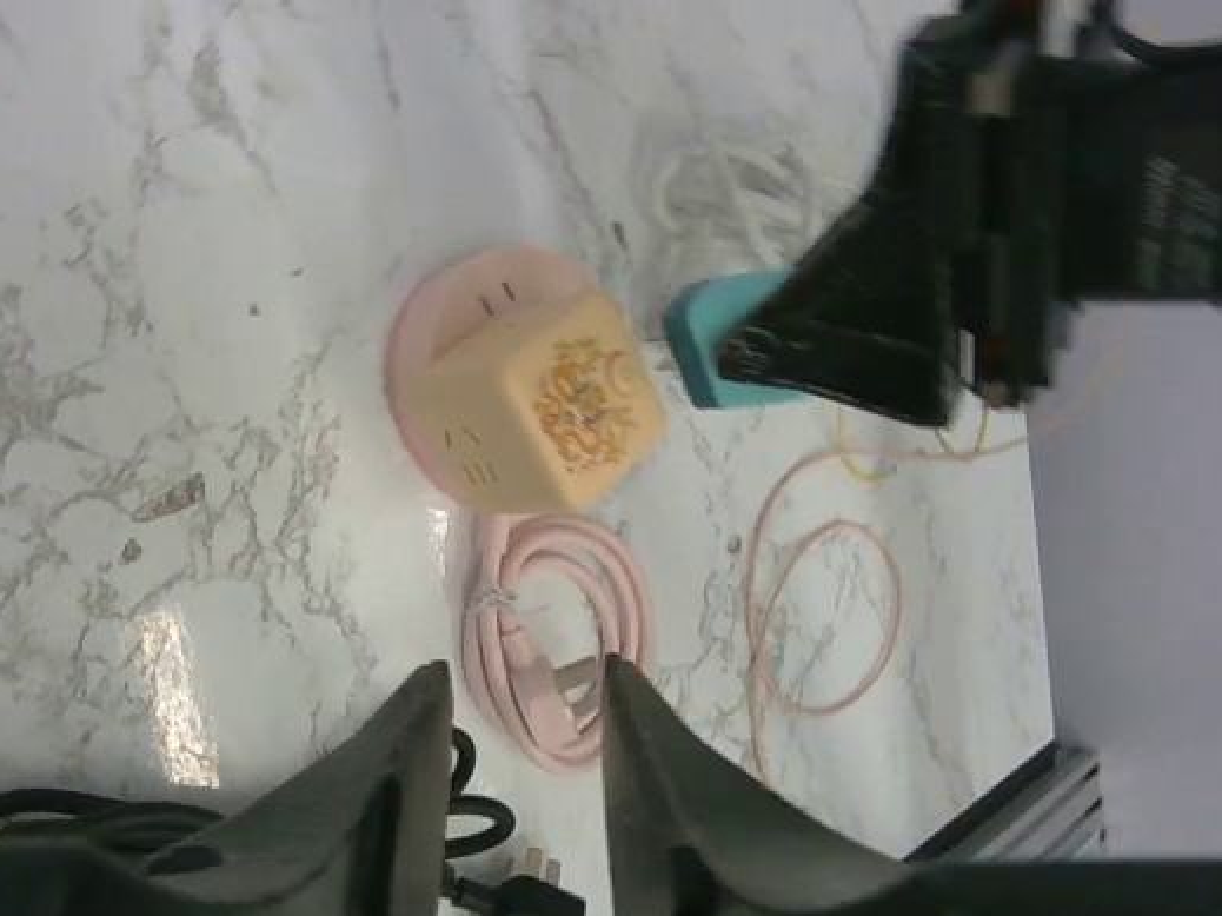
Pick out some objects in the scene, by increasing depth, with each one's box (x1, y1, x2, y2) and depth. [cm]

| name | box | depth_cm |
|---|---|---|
| yellow cube | [410, 292, 664, 513] | 28.4 |
| pink round disc | [386, 245, 596, 499] | 33.2 |
| coiled pink cable | [461, 516, 655, 775] | 37.0 |

